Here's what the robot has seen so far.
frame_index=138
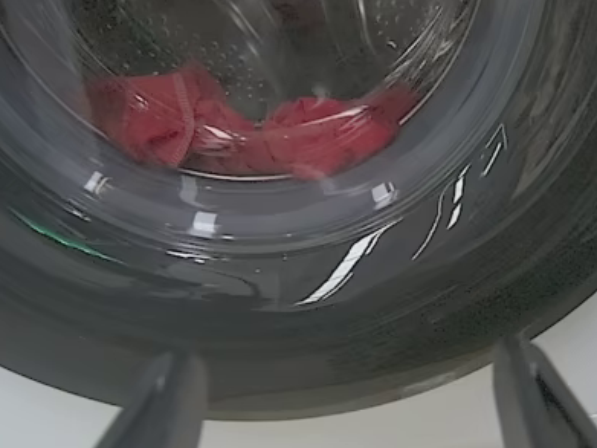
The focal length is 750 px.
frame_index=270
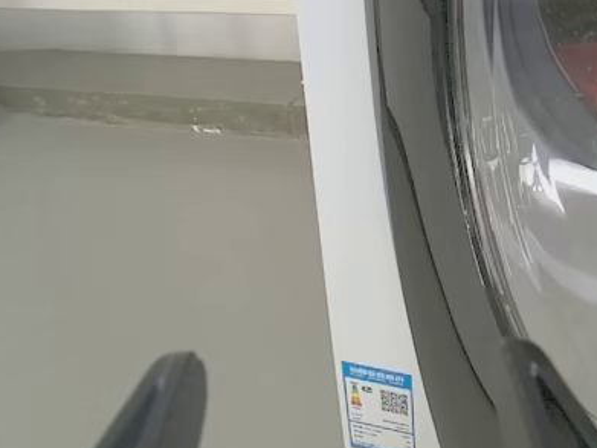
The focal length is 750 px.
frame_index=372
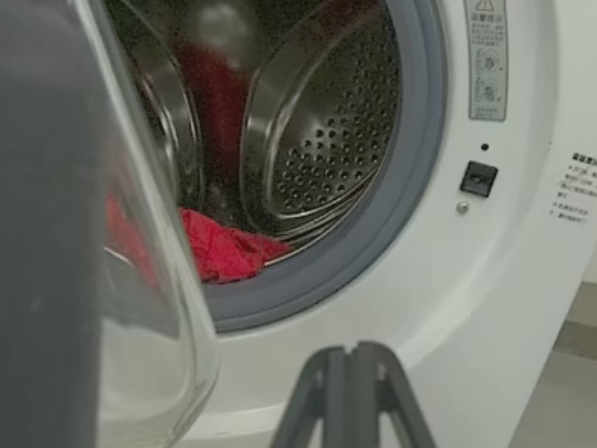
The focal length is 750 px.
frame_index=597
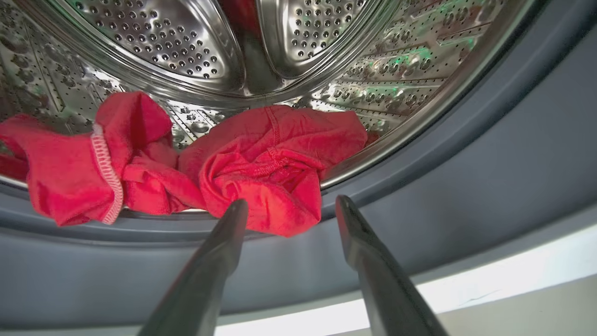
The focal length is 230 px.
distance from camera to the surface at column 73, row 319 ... 11.7 cm
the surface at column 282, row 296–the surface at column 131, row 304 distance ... 9.2 cm
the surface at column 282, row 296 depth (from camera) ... 15.1 cm
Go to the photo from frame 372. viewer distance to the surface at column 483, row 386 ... 53.0 cm
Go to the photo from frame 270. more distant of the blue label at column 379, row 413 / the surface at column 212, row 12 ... the surface at column 212, row 12
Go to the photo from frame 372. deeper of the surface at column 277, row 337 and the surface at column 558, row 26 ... the surface at column 277, row 337
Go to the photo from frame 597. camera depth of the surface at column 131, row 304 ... 13.5 cm
